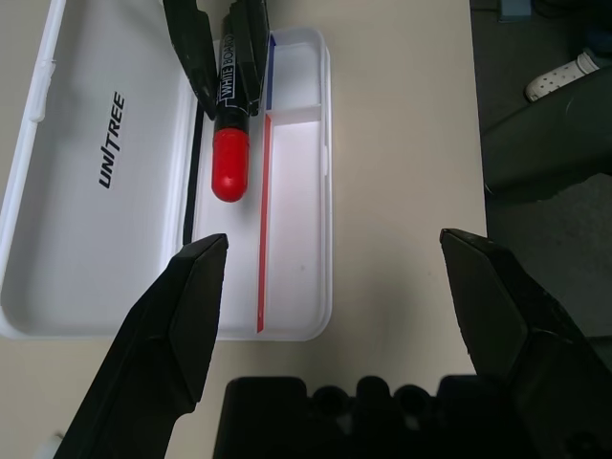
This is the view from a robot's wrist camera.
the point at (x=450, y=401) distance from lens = 6.0 centimeters
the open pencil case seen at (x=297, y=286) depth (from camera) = 20.8 centimeters
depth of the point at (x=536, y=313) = 7.6 centimeters
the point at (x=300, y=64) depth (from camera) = 24.9 centimeters
